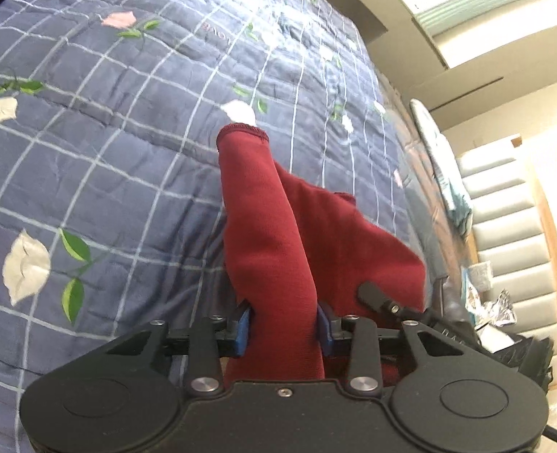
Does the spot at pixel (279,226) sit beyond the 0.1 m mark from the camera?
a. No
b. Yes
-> b.
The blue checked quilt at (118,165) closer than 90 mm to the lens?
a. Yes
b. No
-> b.
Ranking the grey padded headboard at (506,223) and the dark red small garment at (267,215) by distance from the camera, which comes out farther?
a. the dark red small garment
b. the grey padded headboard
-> b.
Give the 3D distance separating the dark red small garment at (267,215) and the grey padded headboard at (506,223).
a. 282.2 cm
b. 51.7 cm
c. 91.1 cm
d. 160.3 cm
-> d.
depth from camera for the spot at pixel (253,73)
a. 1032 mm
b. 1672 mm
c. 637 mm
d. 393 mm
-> d.
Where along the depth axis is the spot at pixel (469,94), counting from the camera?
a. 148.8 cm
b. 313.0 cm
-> a.
